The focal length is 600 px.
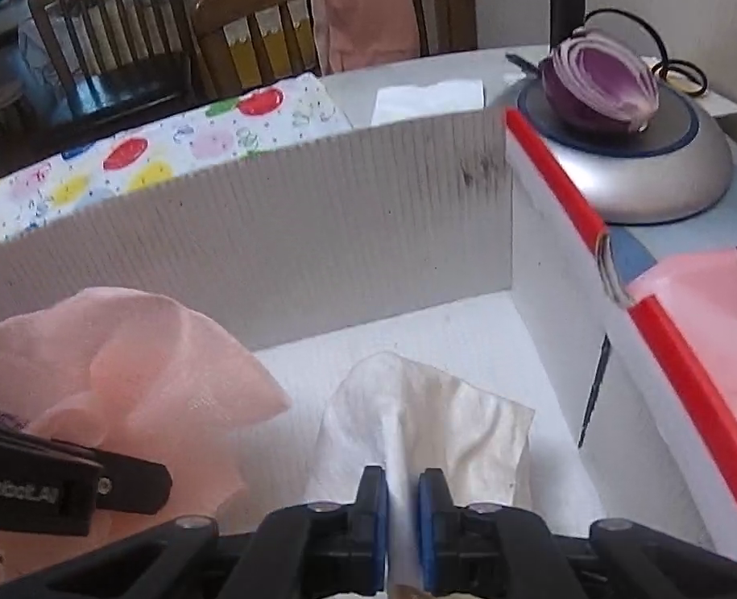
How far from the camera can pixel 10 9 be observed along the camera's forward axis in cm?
278.1

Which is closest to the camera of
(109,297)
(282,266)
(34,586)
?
(34,586)

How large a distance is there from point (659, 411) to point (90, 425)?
159 millimetres

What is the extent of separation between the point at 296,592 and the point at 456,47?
39.08 inches

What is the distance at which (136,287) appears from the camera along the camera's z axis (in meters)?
0.255

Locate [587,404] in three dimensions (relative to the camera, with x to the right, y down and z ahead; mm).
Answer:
(81, 38, 209)

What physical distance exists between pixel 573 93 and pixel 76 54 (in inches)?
65.27

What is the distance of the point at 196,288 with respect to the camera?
26.4 cm

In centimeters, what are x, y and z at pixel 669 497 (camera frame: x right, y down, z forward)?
(8.5, 5.6, 14.9)

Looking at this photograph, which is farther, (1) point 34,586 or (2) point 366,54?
(2) point 366,54

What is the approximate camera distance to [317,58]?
96.3 centimetres

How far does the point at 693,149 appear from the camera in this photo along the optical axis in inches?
12.69

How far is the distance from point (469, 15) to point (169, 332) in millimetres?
887

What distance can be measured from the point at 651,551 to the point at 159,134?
1.625ft

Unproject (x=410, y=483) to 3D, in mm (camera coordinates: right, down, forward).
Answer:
(9, 42, 132)

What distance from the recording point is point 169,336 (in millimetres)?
175

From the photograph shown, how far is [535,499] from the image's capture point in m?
0.221

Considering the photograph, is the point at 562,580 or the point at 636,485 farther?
the point at 636,485

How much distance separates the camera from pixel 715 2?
1.287 feet

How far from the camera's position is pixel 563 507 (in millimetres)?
216

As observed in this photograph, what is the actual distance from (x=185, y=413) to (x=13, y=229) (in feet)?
1.197

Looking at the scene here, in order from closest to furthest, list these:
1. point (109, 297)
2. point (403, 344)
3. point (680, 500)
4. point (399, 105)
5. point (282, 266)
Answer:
point (680, 500)
point (109, 297)
point (282, 266)
point (403, 344)
point (399, 105)

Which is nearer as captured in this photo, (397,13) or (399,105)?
(399,105)
